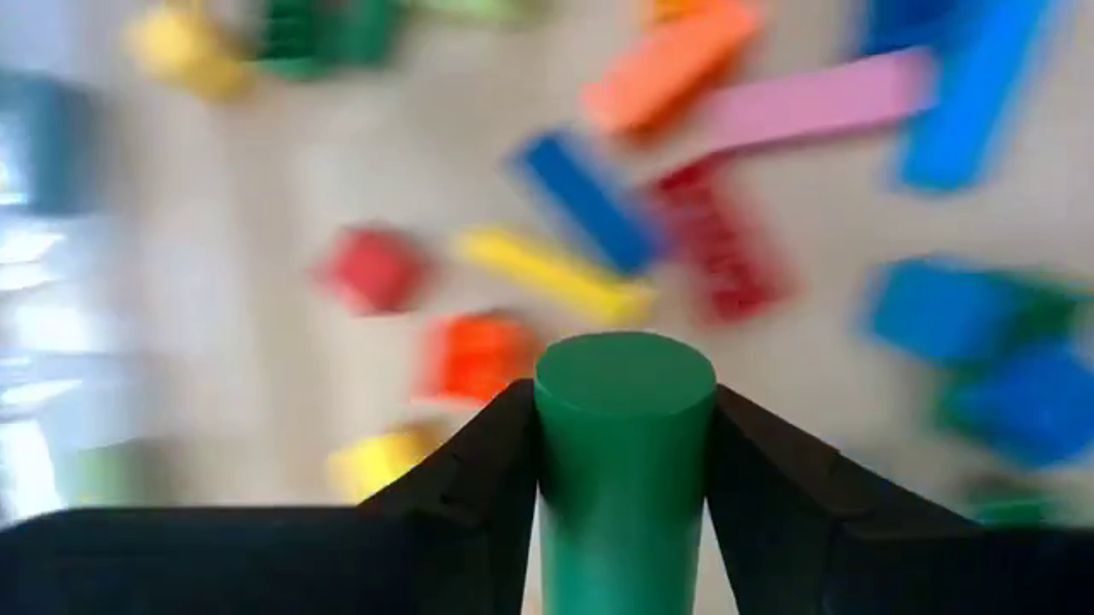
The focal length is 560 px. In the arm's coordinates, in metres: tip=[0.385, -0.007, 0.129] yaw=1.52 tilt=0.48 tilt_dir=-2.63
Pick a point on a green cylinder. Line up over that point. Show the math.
Green cylinder: at (624, 383)
Spot straight below the gripper: (603, 409)
Error right in the image ≈ 0.007 m
Error up in the image ≈ 0.007 m
Image right, in the arm's axes = (cos(yaw), sin(yaw)) = (cos(1.52), sin(1.52)) = (0.051, 0.999)
Image up, in the arm's axes = (-sin(yaw), cos(yaw)) = (-0.999, 0.051)
Move = error right × image right + error up × image up = 0.007 × (0.051, 0.999) + 0.007 × (-0.999, 0.051) = (-0.007, 0.007) m
Target = tip + move = (0.385, -0.007) + (-0.007, 0.007) = (0.378, 0.000) m
Length of the move = √((-0.007)² + 0.007²) = 0.010 m
Lined up to begin with (within 0.02 m)? 0.010 < 0.02, so yes
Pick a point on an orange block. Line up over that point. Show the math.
Orange block: at (686, 50)
Spot straight below the gripper: (603, 409)
Error right in the image ≈ 0.015 m
Error up in the image ≈ 0.124 m
Image right, in the arm's axes = (cos(yaw), sin(yaw)) = (cos(1.52), sin(1.52)) = (0.051, 0.999)
Image up, in the arm's axes = (-sin(yaw), cos(yaw)) = (-0.999, 0.051)
Move = error right × image right + error up × image up = 0.015 × (0.051, 0.999) + 0.124 × (-0.999, 0.051) = (-0.123, 0.021) m
Target = tip + move = (0.385, -0.007) + (-0.123, 0.021) = (0.262, 0.014) m
Length of the move = √((-0.123)² + 0.021²) = 0.125 m
Lined up to begin with (within 0.02 m)? 0.125 ≥ 0.02, so no
